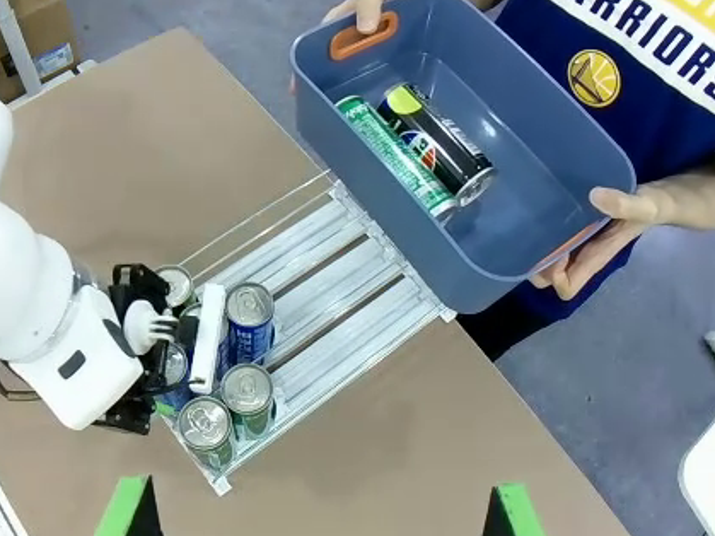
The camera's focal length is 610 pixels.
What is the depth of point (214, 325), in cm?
43.0
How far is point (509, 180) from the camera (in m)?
0.562
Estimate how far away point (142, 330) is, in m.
0.421
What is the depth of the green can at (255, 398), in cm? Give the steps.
Physical size: about 4.3 cm
Edge pixels: (231, 409), (271, 391)
Size in the image = sqrt((271 - 231)^2 + (409 - 391)^2) = 44 px
Depth = focal length * physical size / size in the image = 610 * 4.3 / 44 = 59.6 cm
